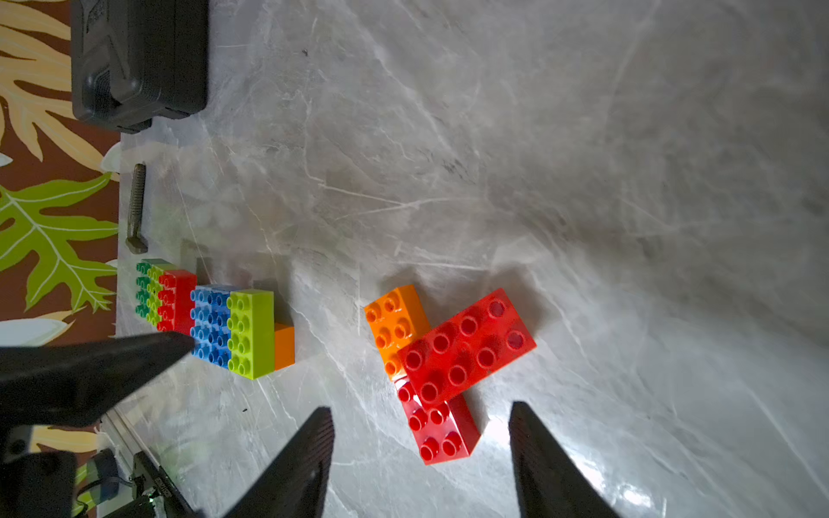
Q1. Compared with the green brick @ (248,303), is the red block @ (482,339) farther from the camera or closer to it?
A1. Closer.

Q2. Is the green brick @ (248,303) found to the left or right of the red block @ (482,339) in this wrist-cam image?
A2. Left.

